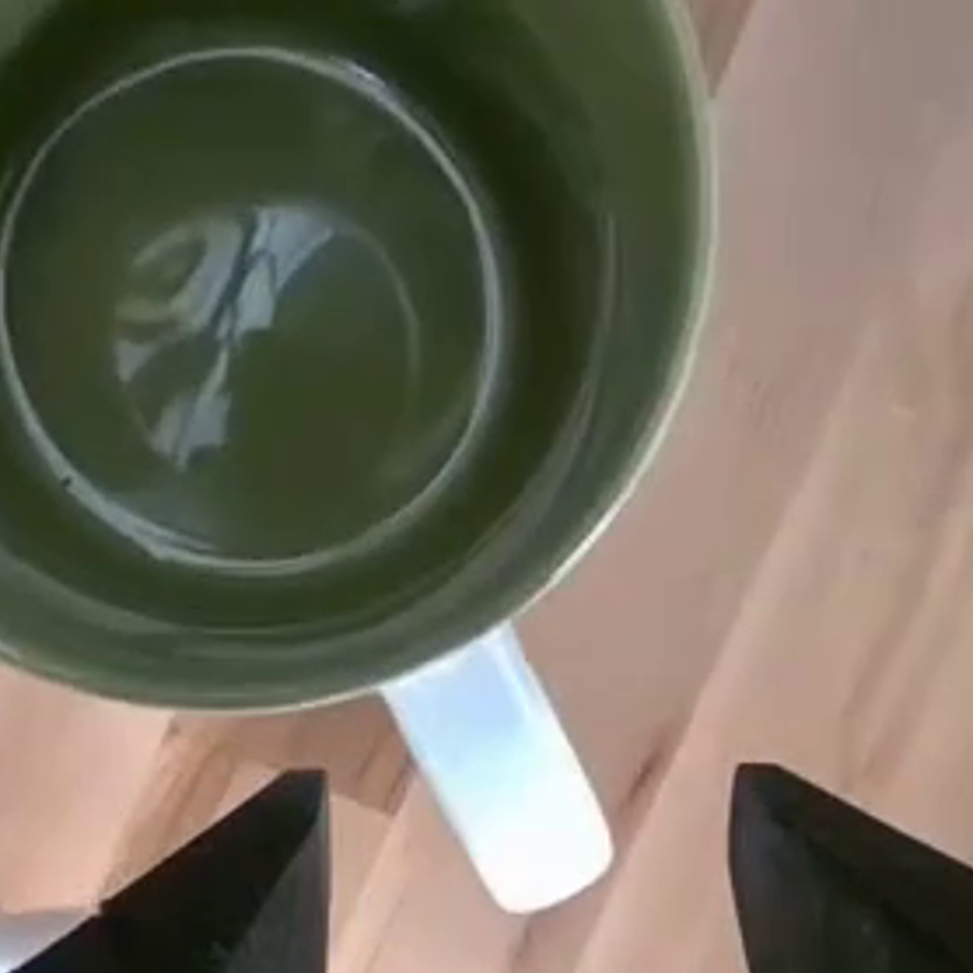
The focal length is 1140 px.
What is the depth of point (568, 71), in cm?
13.0
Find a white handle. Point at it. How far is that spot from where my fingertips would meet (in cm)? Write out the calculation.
Where the fingertips would meet: pixel (543, 815), depth ≈ 10.9 cm
White handle: pixel (498, 792), depth ≈ 12.5 cm
Forward = object depth - fingertip depth = 12.5 - 10.9 = 1.6 cm
Right of the fingertips ≈ -0.3 cm
Down from the fingertips ≈ 0.0 cm
Total distance = √(forward² + right² + down²) = √(1.6² + (-0.3)² + 0.0²) = 1.6 cm
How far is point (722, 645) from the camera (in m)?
0.211
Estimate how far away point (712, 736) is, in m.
0.213
